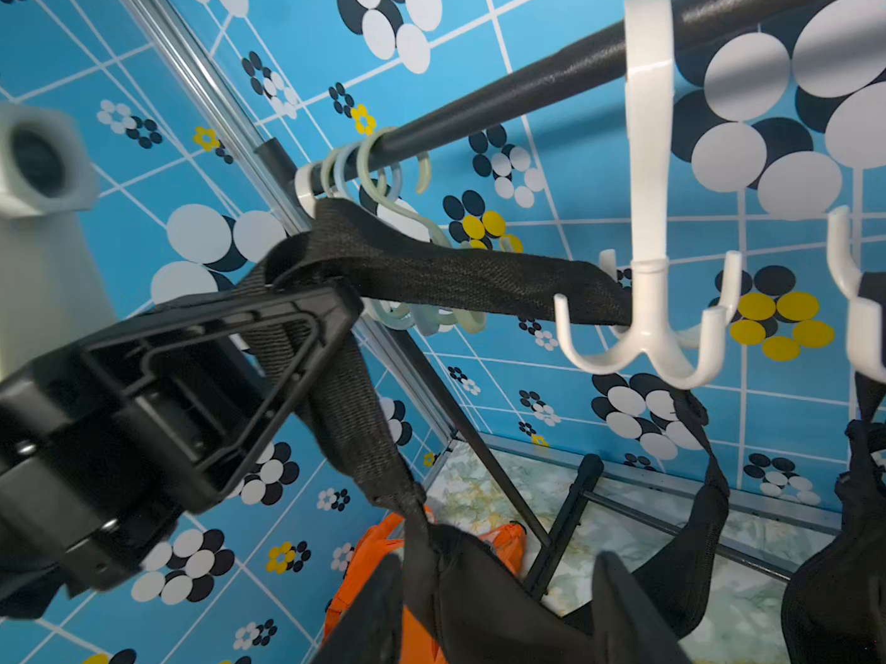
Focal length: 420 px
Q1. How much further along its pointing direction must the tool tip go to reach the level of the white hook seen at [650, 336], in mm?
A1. 81

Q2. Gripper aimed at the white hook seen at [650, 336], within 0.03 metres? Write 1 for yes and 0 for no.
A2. 0

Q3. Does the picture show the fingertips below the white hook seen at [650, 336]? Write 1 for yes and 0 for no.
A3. 1

